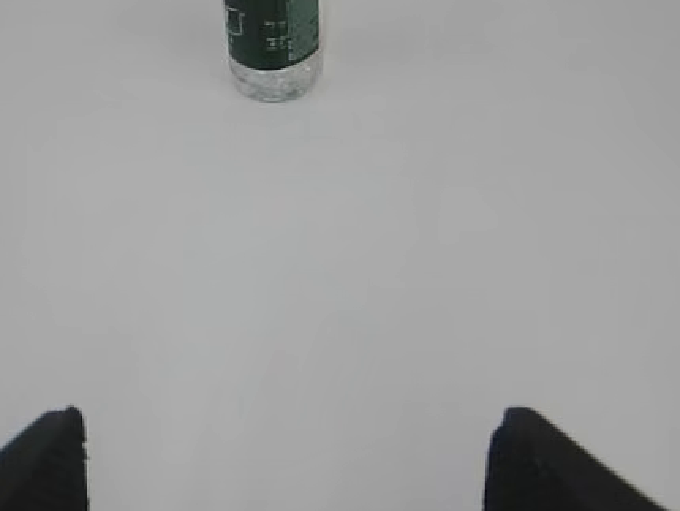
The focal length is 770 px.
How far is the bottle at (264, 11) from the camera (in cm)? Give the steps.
Real size ≈ 5.5 cm
Edge pixels: (225, 13), (319, 9)
Apparent size = √((319 − 225)² + (13 − 9)²) = 94 px
Depth = focal length × real size ÷ apparent size = 770 × 5.5 ÷ 94 = 45.1 cm
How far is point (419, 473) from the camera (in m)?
0.34
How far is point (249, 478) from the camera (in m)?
0.34
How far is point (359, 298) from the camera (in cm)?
40.1
